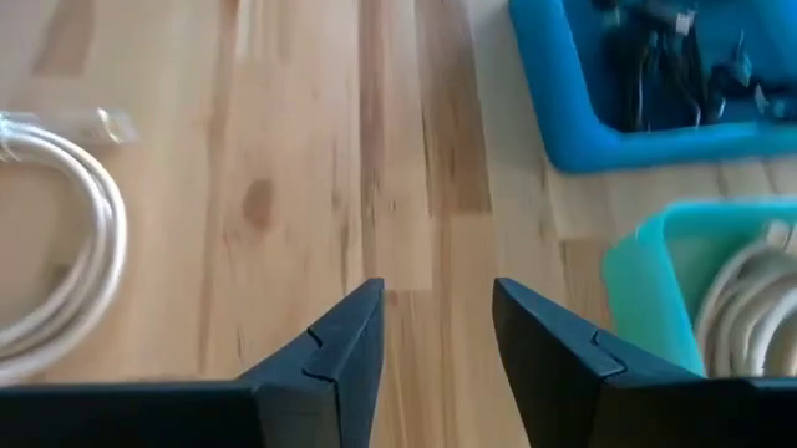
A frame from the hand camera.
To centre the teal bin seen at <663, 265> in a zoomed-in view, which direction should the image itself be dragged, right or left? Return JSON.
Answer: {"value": "left"}
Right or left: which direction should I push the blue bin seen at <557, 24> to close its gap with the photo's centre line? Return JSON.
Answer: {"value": "left"}
